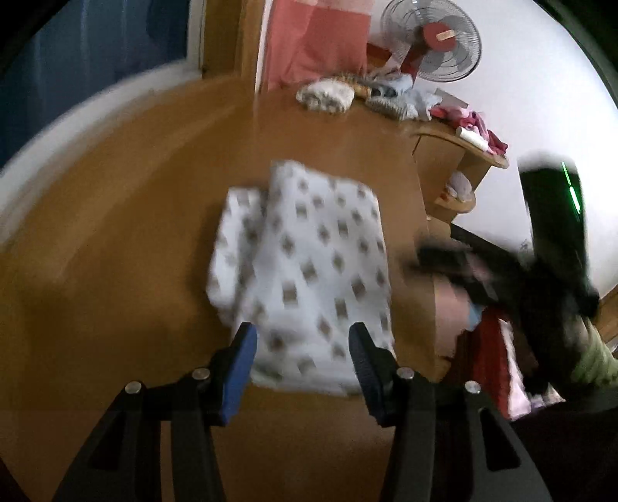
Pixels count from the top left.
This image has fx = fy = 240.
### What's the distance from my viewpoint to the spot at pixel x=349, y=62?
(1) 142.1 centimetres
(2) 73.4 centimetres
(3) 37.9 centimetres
(2) 73.4 centimetres

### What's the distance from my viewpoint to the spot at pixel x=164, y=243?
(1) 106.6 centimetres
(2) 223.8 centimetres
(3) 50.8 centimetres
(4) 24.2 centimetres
(4) 24.2 centimetres

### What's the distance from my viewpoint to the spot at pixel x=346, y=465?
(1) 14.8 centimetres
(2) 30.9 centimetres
(1) 14.8 centimetres

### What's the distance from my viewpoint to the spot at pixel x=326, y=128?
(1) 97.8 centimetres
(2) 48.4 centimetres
(2) 48.4 centimetres

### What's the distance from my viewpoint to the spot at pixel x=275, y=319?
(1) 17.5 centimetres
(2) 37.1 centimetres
(1) 17.5 centimetres

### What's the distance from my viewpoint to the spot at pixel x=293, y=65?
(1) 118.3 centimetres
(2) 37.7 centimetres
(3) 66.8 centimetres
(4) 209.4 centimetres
(3) 66.8 centimetres

